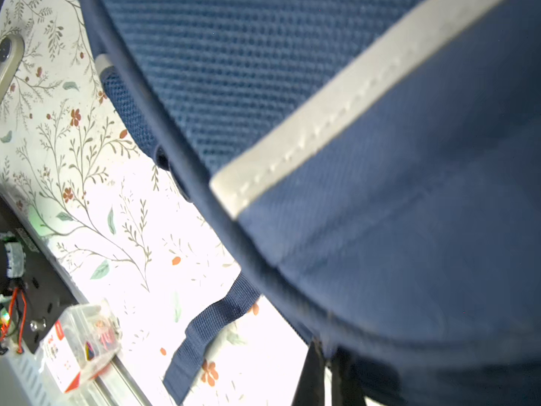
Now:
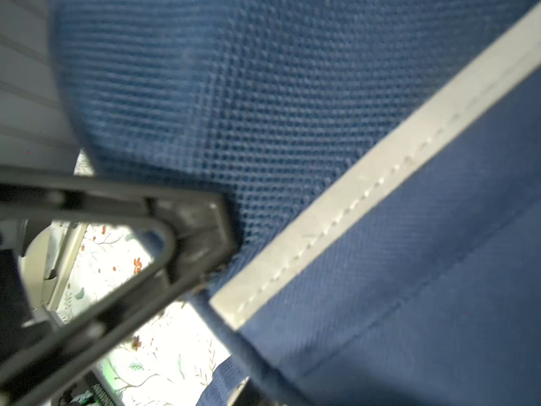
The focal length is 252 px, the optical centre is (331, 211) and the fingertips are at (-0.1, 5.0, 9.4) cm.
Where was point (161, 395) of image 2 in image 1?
[89, 244]
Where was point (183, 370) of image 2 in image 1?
[112, 225]
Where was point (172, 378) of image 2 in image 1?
[101, 231]
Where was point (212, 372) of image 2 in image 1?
[141, 231]
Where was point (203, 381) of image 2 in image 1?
[131, 237]
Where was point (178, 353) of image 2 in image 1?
[110, 209]
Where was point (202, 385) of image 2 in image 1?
[131, 241]
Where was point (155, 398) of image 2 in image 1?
[82, 247]
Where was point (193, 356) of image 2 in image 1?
[124, 214]
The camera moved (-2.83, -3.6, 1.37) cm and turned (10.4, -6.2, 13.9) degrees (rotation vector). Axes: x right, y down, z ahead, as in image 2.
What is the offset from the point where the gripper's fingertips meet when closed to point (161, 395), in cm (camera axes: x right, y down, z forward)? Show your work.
Same point in image 1: (89, 244)
Lens distortion: small, but non-square pixels can throw off triangulation
Depth ~ 24.1 cm
Right of the camera ~ -16.2 cm
Down from the camera ~ 16.5 cm
From the fingertips = (right, down, depth) - fingertips = (-16.2, 16.5, 24.1) - (-0.1, 5.0, 9.4) = (-16.1, 11.5, 14.7) cm
Between the fingers? no
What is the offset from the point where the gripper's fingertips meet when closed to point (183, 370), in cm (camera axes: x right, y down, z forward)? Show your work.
Same point in image 1: (112, 225)
Lens distortion: small, but non-square pixels can throw off triangulation
Depth ~ 23.3 cm
Right of the camera ~ -13.7 cm
Down from the camera ~ 13.8 cm
From the fingertips = (right, down, depth) - fingertips = (-13.7, 13.8, 23.3) - (-0.1, 5.0, 9.4) = (-13.6, 8.8, 13.9) cm
Between the fingers? no
